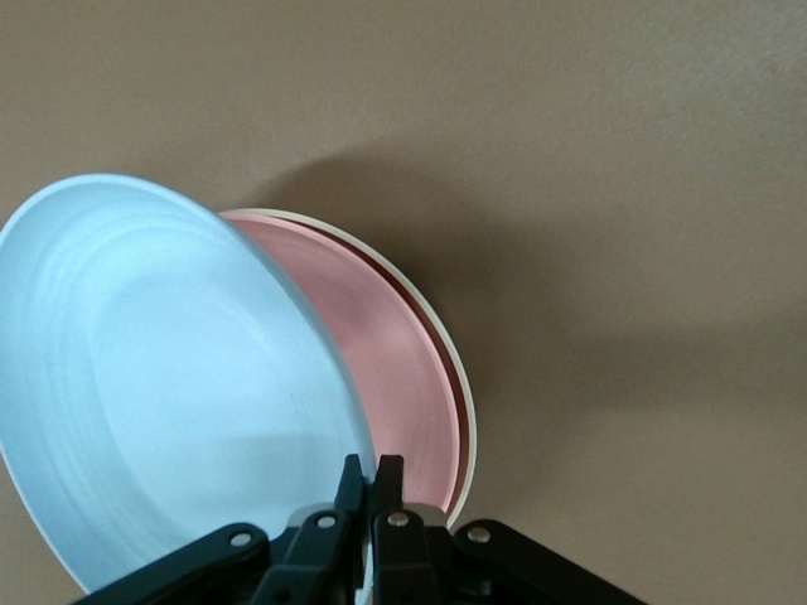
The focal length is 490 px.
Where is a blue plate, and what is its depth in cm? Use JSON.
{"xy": [180, 402], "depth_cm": 20.5}
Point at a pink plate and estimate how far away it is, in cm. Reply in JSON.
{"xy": [399, 353], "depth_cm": 21.1}
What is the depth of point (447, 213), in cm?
21.1
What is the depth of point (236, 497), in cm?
20.4
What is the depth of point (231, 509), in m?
0.206
